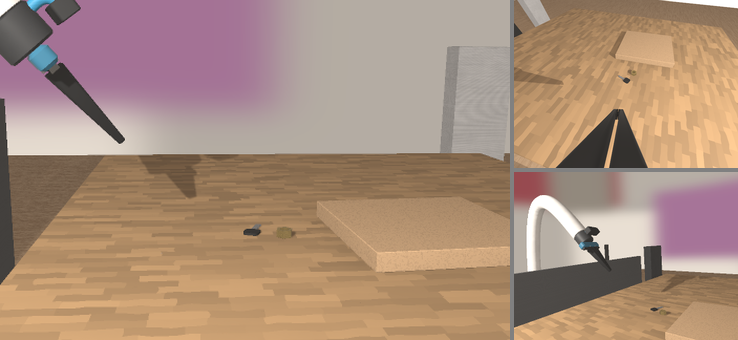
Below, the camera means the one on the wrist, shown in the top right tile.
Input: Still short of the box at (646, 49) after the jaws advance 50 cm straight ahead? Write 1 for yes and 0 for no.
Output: 0
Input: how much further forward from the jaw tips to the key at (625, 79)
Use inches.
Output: Still 8.2 in.
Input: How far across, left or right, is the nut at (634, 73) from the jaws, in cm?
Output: Should be 4.4 cm to the right.
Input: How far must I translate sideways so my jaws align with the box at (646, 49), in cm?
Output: 10.7 cm to the right to line up with the box at (646, 49).
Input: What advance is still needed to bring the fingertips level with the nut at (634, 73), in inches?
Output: Something like 8.6 in.
